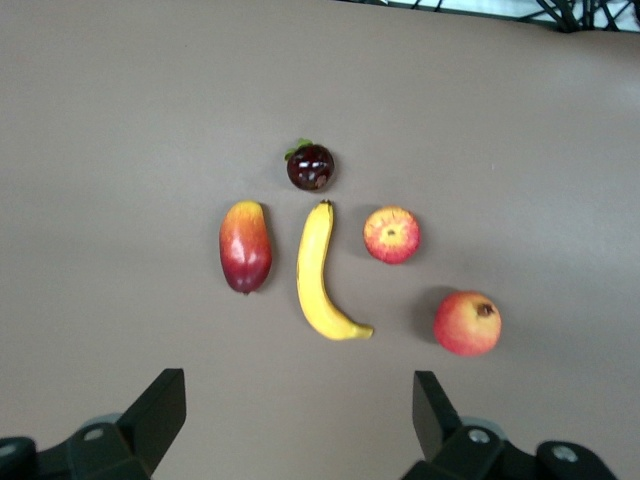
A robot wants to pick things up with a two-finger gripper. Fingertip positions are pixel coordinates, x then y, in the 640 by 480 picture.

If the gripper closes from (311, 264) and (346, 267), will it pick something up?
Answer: No

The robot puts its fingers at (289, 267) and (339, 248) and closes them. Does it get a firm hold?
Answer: Yes

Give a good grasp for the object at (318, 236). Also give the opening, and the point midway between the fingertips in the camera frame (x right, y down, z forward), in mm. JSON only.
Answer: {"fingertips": [[293, 285], [333, 273]], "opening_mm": 58, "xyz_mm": [-13, 48, 529]}

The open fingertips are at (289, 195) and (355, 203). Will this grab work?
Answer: No

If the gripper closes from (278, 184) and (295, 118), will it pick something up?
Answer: No

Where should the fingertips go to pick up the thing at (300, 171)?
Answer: [[292, 193], [332, 144]]

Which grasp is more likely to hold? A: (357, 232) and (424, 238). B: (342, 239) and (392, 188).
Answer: A

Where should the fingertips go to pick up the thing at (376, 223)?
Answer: [[367, 261], [415, 207]]

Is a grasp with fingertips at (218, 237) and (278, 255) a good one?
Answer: Yes

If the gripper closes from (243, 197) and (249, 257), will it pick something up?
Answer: No

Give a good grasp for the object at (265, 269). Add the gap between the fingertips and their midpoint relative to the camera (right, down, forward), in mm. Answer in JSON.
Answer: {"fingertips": [[217, 252], [278, 243]], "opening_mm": 85, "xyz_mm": [-101, 5, 519]}

